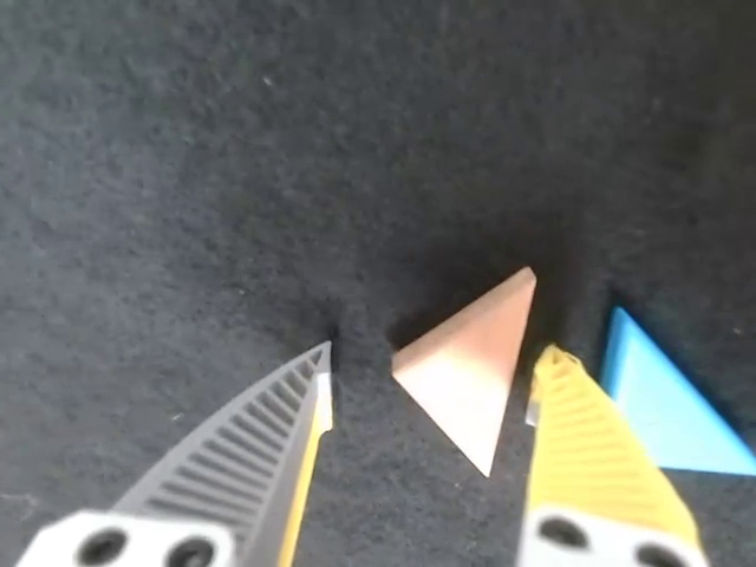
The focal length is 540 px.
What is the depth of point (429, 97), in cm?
9.4
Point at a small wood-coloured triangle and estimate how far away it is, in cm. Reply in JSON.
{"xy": [467, 370], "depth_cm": 11.2}
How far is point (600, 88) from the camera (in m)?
0.091
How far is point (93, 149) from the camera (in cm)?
10.4
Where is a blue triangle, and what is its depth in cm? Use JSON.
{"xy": [658, 398], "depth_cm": 11.3}
